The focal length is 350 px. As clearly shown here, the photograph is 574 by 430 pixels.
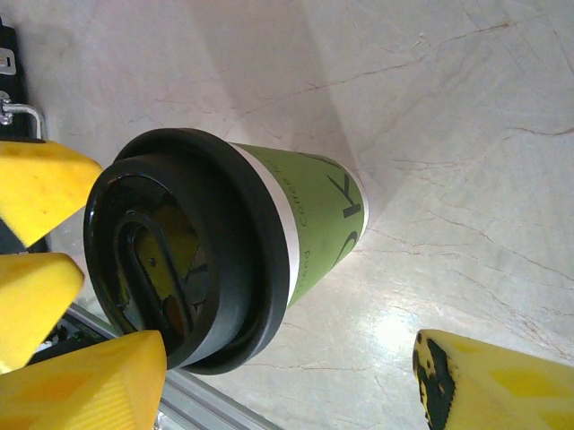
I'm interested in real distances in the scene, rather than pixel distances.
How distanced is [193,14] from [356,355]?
0.860 feet

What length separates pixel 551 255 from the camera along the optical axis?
158 mm

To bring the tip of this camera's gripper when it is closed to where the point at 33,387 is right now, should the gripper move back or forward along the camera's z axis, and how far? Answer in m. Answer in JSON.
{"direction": "back", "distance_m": 0.027}

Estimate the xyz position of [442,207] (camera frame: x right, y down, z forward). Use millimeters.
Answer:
(82, -5, 181)

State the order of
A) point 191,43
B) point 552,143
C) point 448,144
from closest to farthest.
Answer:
point 552,143 < point 448,144 < point 191,43

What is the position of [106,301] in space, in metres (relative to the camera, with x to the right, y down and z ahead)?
(-0.062, 0.030, 0.123)

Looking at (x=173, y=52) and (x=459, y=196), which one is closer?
(x=459, y=196)

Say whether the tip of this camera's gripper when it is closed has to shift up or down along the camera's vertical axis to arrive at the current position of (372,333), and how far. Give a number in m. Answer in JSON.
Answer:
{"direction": "down", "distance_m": 0.037}

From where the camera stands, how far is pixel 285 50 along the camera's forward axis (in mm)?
216

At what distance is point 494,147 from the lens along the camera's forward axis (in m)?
0.16

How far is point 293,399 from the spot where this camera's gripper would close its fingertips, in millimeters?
197

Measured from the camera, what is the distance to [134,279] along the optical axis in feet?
0.40

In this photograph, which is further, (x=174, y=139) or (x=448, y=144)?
(x=448, y=144)

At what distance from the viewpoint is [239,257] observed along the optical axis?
3.94 inches

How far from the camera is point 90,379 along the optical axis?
6.6 cm

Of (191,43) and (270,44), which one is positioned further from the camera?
(191,43)

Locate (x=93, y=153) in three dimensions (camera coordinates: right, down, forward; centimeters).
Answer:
(-19.4, -6.4, 35.9)

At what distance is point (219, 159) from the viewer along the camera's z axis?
0.347 ft

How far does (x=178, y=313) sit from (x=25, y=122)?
43.3 cm

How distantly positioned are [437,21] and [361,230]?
11.0 cm

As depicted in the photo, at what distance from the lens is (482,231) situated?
17.2 cm

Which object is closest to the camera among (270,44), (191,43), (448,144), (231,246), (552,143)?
(231,246)

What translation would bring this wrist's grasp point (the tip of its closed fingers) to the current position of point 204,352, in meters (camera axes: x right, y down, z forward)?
(-0.025, 0.006, 0.013)

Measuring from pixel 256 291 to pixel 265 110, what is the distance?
6.15 inches

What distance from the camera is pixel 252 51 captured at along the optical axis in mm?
230

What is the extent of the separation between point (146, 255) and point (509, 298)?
167 millimetres

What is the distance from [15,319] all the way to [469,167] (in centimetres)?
19.2
